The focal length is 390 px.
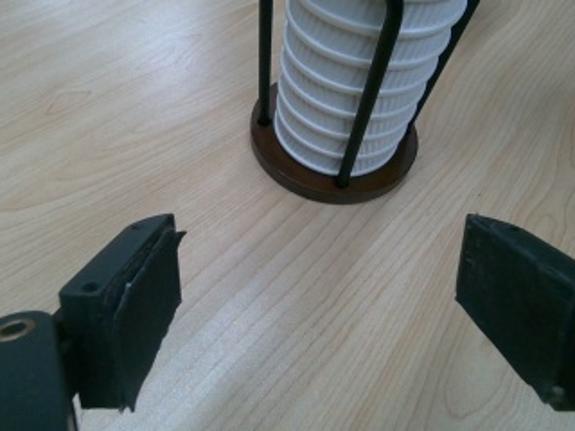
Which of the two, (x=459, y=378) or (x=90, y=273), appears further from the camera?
(x=459, y=378)

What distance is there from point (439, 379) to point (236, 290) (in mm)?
106

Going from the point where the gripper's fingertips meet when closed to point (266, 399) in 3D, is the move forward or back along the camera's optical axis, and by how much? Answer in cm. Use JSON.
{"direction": "forward", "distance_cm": 5.8}

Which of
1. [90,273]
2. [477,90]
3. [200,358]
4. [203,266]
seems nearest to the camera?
[90,273]

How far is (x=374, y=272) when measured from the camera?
0.211 m

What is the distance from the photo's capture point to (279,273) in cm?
20.4

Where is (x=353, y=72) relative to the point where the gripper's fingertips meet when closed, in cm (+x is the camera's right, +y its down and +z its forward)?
(2.2, -7.0, 5.7)

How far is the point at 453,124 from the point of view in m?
0.280

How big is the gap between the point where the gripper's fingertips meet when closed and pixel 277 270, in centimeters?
9.5

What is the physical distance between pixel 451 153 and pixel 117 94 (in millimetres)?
229

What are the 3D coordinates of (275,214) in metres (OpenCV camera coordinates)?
(-0.007, -0.001, 0.223)

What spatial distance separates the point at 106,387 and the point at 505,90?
13.37 inches

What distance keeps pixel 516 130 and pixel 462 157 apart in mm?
57

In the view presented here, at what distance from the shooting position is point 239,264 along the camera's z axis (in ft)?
0.672

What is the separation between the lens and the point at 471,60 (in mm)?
324

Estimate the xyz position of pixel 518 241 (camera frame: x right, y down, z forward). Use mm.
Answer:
(48, 5, 82)

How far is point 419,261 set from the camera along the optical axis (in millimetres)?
217

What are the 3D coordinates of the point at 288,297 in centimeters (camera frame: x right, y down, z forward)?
(0.0, 4.2, 19.8)

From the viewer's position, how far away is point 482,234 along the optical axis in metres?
0.091

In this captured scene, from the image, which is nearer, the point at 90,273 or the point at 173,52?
the point at 90,273

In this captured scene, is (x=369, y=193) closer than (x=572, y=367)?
No

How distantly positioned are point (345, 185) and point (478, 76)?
0.176m

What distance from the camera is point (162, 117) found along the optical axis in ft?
0.833

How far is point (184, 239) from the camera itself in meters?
0.209

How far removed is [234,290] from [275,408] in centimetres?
5.8

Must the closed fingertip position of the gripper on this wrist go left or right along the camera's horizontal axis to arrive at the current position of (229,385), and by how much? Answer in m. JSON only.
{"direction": "left", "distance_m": 0.033}

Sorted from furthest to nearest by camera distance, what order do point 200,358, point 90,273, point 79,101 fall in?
point 79,101 > point 200,358 > point 90,273
